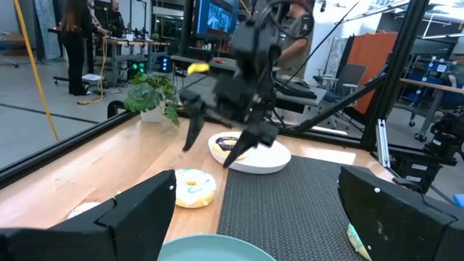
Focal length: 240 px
Operator: Shift the hand to face the teal plate at (200, 247): how much over and up or down?
Robot: 5.1 centimetres left and 16.9 centimetres down should do it.
Operator: How far does the arm still need to advance before the fingertips are even with the teal plate at (200, 247)?
Robot: Roughly 11.9 centimetres.
Operator: How far should I advance the hand so its fingertips are level with the white donut at (196, 189)?
Robot: That'd be 22.3 centimetres.
Operator: As the gripper's camera sees it, which way, up or down, to aim at the white donut at (196, 189)?
Robot: It has to go down to point at the white donut at (196, 189).
Operator: Sideways adjustment for the white donut at (196, 189)?
Robot: 7.1 centimetres left or so.
